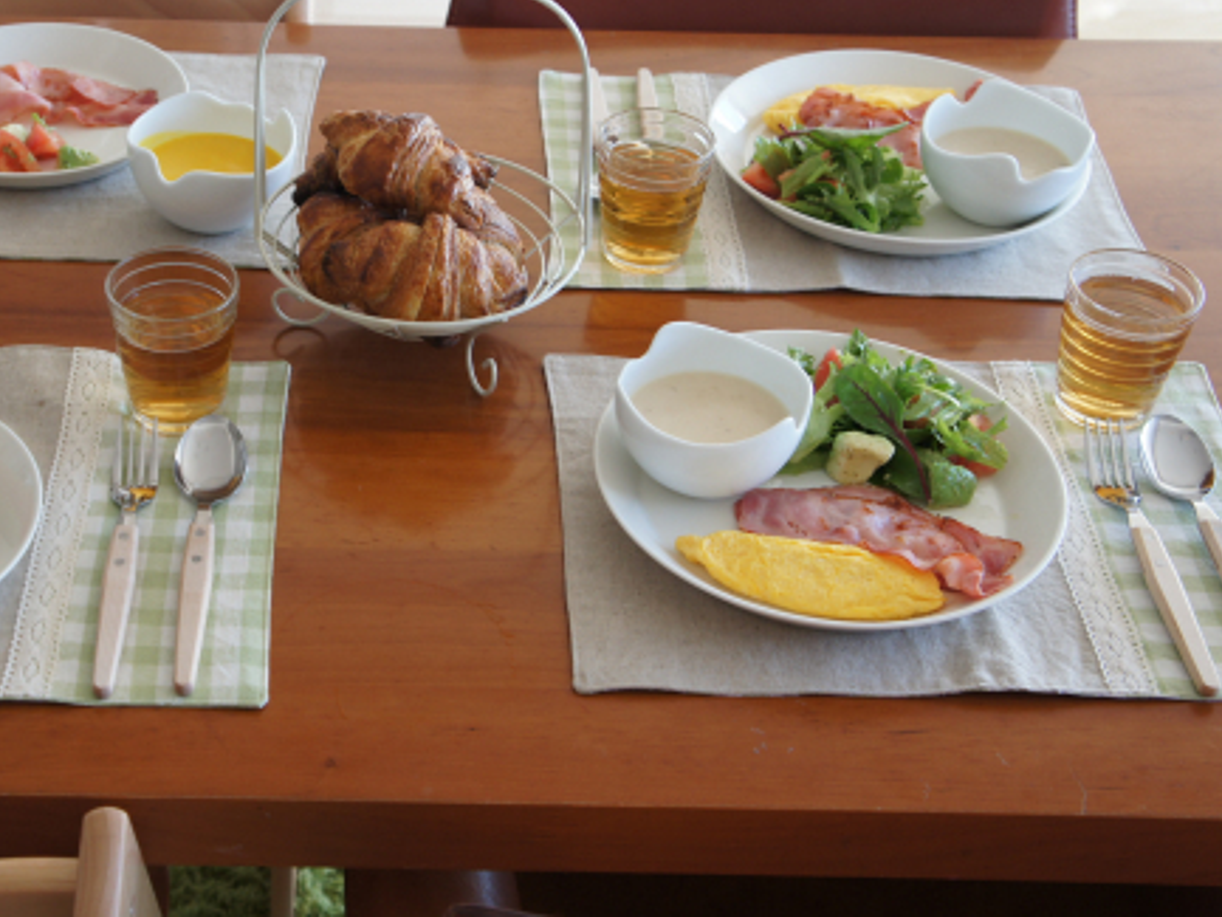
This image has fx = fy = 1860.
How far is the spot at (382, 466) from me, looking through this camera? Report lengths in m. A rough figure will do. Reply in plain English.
The spot at (382, 466) lies at roughly 0.97 m from the camera.

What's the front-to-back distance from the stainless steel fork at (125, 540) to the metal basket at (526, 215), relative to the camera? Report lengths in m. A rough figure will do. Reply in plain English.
Along the viewing axis, the metal basket at (526, 215) lies beyond the stainless steel fork at (125, 540) by 0.26 m.

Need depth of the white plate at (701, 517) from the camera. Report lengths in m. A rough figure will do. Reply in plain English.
The distance from the camera to the white plate at (701, 517) comes out to 0.94 m.

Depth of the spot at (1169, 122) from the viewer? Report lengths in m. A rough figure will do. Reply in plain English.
From the viewpoint of this photo, the spot at (1169, 122) is 1.28 m away.

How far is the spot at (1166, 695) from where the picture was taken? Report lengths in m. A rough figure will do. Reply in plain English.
From where the picture was taken, the spot at (1166, 695) is about 0.86 m away.

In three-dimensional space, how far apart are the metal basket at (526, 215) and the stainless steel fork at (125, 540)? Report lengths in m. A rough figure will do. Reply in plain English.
The real-world distance between the metal basket at (526, 215) and the stainless steel fork at (125, 540) is approximately 0.38 m.

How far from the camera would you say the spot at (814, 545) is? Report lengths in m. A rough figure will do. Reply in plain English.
The camera sees the spot at (814, 545) at a depth of 0.90 m.

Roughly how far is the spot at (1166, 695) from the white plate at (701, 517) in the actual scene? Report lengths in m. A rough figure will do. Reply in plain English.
The distance from the spot at (1166, 695) to the white plate at (701, 517) is 0.23 m.

